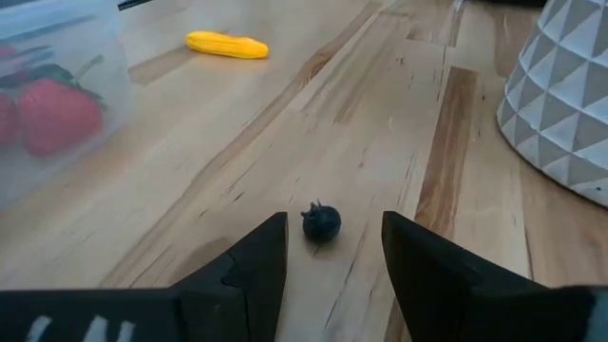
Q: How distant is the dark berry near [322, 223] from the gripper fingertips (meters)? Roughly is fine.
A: 0.01
